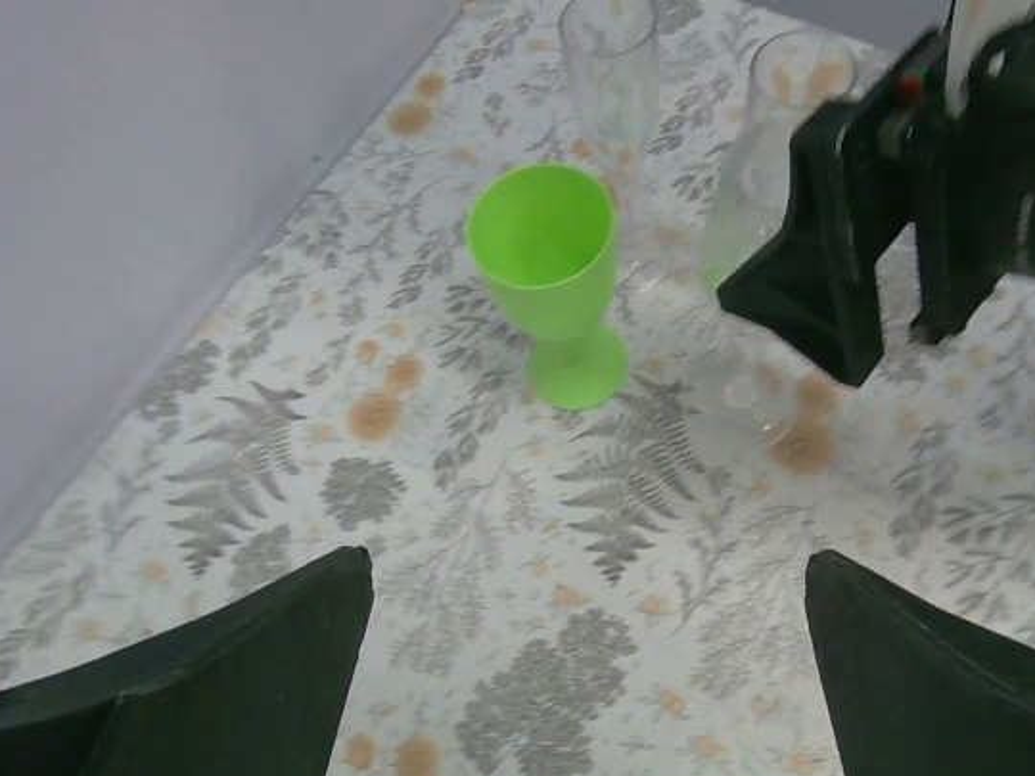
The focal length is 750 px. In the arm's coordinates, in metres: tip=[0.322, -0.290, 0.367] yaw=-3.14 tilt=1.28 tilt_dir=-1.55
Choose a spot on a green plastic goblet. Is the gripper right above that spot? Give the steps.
Green plastic goblet: at (541, 228)
Where the gripper would land: (626, 717)
Offset right in the picture ~ -0.047 m
Offset up in the picture ~ 0.272 m
Picture right, in the arm's axes = (cos(yaw), sin(yaw)) = (cos(-3.14), sin(-3.14)) = (-1.000, -0.002)
Picture up, in the arm's axes = (-sin(yaw), cos(yaw)) = (0.002, -1.000)
Move = offset right * picture right + offset up * picture up = -0.047 * (-1.000, -0.002) + 0.272 * (0.002, -1.000) = (0.048, -0.272) m
New position = tip + move = (0.322, -0.290) + (0.048, -0.272) = (0.370, -0.562) m
Distance to move = sqrt(0.048**2 + (-0.272)**2) = 0.276 m
Lined up (within 0.02 m)? 0.276 >= 0.02, so no
